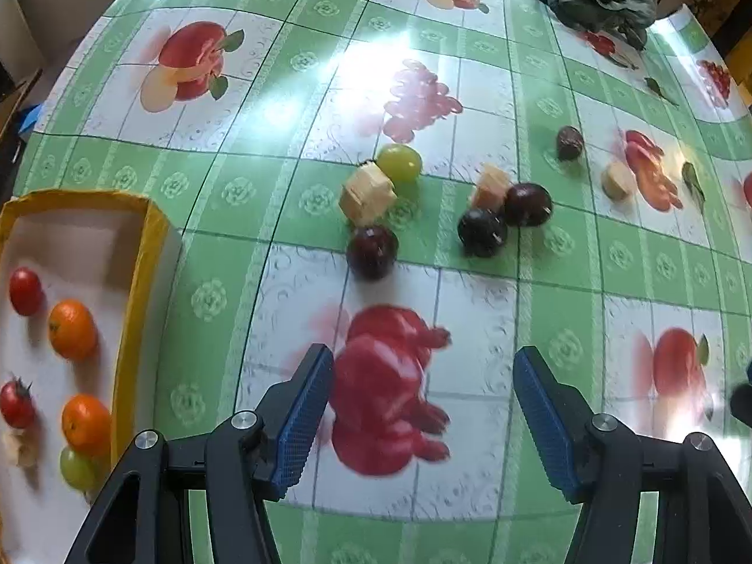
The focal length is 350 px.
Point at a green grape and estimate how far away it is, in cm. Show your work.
Location: (399, 163)
Endpoints: (384, 146), (417, 179)
Size in pixels = √((417 - 384)² + (179 - 146)²) = 47 px
Actual size ≈ 2.7 cm
Depth = focal length × actual size / size in pixels = 350 × 2.7 / 47 = 20.1 cm
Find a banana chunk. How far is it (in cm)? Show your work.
Location: (368, 195)
Endpoints: (345, 215), (387, 177)
Size in pixels = √((387 - 345)² + (215 - 177)²) = 57 px
Actual size ≈ 2.9 cm
Depth = focal length × actual size / size in pixels = 350 × 2.9 / 57 = 17.8 cm
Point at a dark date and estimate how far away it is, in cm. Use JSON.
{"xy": [569, 143], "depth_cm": 22.8}
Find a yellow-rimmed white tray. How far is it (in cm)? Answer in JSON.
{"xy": [134, 295], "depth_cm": 12.3}
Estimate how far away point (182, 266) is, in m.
0.17
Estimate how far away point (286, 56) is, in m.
0.23
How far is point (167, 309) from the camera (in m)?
0.16
